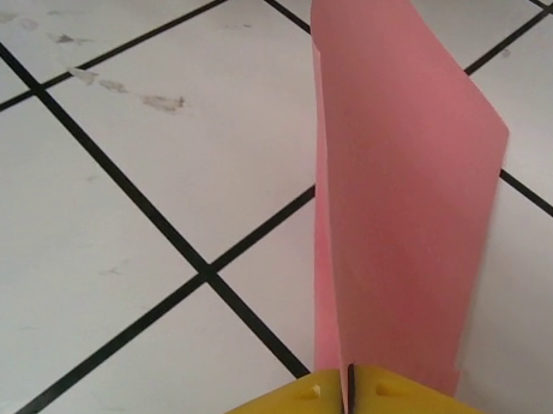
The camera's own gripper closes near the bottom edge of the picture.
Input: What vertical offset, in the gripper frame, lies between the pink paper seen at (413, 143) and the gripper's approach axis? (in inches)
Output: Just 0.9 inches up.
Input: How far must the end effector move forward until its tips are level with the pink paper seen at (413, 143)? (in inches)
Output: That'd be 3.5 inches.
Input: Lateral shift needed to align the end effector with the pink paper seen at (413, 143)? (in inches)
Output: 0.9 inches right to line up with the pink paper seen at (413, 143).
